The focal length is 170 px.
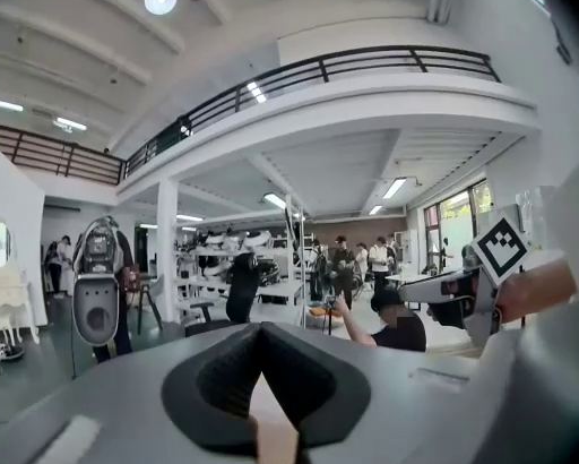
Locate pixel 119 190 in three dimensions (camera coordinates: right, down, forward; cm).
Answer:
(-401.7, -106.0, 284.6)

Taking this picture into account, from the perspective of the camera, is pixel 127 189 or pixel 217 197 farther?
pixel 217 197

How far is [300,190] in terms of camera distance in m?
4.404

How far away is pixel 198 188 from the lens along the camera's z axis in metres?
3.531

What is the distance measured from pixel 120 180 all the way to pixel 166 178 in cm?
263.7

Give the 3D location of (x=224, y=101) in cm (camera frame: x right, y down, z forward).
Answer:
(-99.2, -218.1, 229.6)

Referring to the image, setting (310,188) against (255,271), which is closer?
(255,271)

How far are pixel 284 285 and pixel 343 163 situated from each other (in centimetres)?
239.2

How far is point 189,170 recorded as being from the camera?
2168mm

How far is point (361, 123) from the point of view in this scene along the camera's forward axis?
155.5 centimetres

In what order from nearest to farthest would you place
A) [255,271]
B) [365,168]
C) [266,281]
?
[255,271], [266,281], [365,168]

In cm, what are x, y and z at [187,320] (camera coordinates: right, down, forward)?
(-179.7, 161.3, 249.5)

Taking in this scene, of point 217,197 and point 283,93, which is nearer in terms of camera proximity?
point 283,93

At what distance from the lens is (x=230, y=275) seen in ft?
6.760

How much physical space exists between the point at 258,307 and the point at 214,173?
2.522m

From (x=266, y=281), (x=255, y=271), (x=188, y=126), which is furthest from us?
(x=188, y=126)

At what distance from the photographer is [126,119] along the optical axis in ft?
11.186

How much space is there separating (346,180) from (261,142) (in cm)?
256.6

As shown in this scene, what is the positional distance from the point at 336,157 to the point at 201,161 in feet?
7.021

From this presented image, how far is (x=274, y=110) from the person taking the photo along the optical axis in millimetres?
1646

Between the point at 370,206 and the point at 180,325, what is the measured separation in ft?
19.643

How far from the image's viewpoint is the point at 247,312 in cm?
131.5

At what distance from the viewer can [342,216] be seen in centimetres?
612.9
